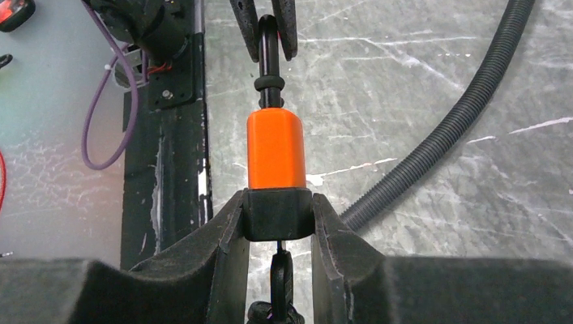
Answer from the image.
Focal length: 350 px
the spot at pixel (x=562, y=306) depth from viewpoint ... 1.2 in
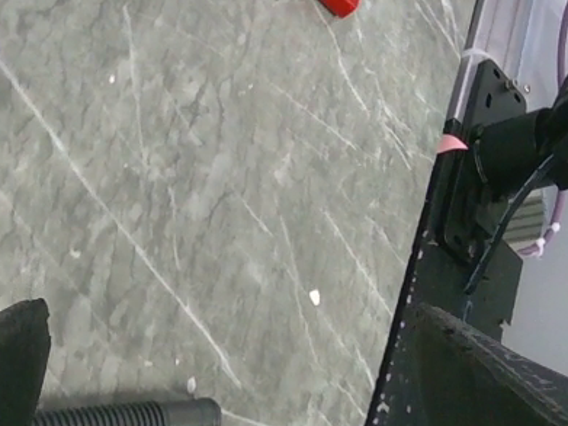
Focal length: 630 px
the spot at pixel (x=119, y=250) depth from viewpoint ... 12.8 in
